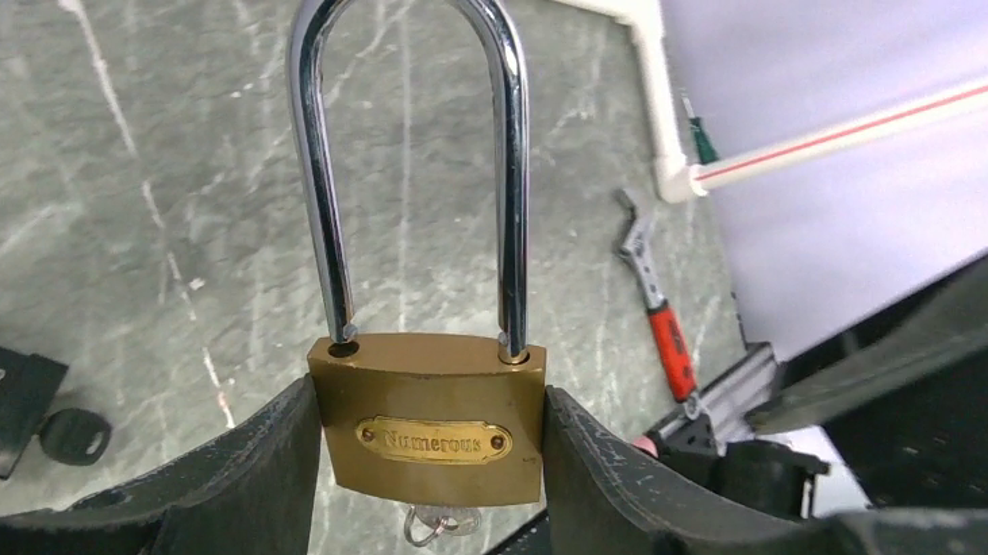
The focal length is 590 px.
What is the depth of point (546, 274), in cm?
51.6
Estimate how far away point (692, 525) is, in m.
0.065
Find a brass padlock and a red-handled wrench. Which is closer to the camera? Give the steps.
Brass padlock: at (429, 397), depth ≈ 13.5 cm
Red-handled wrench: at (637, 239), depth ≈ 58.2 cm
Compare the depths: 13.5 < 58.2
Answer: brass padlock
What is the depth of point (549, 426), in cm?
12.8
